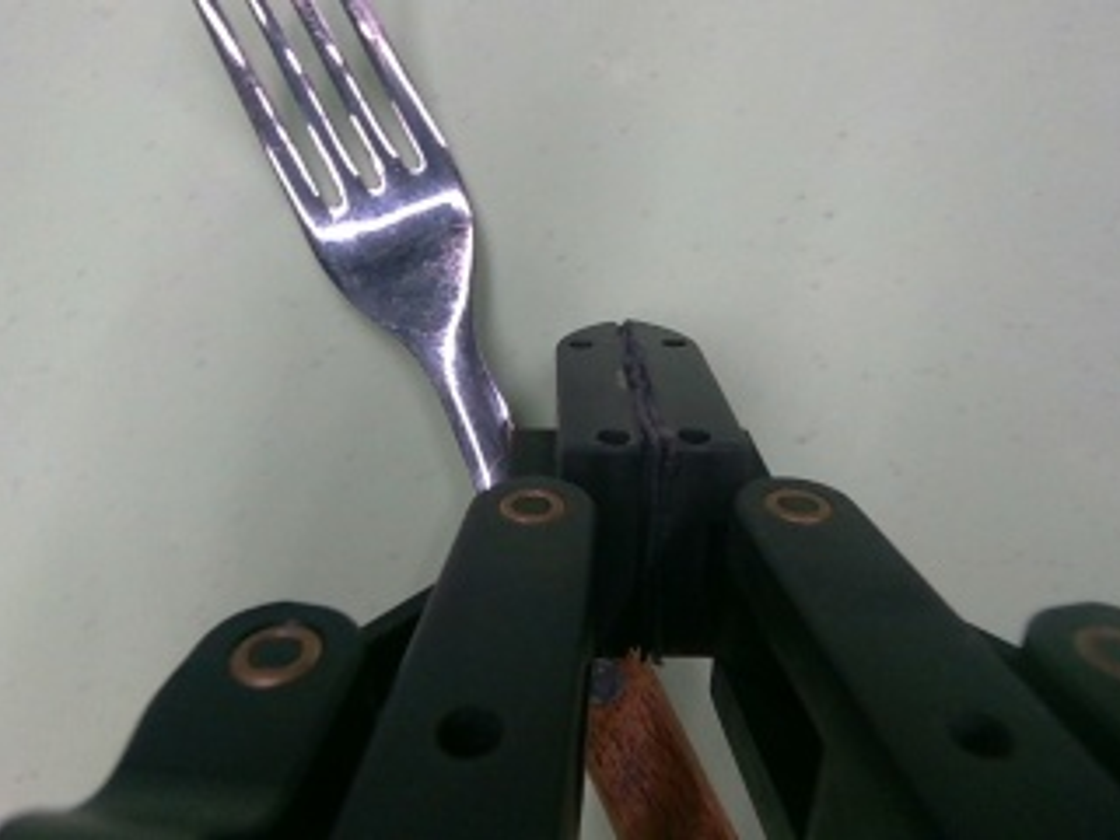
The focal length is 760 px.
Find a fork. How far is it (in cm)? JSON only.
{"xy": [404, 225], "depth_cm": 11.2}
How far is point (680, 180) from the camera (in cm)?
11.2
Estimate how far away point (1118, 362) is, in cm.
10.9
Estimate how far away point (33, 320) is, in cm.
11.3
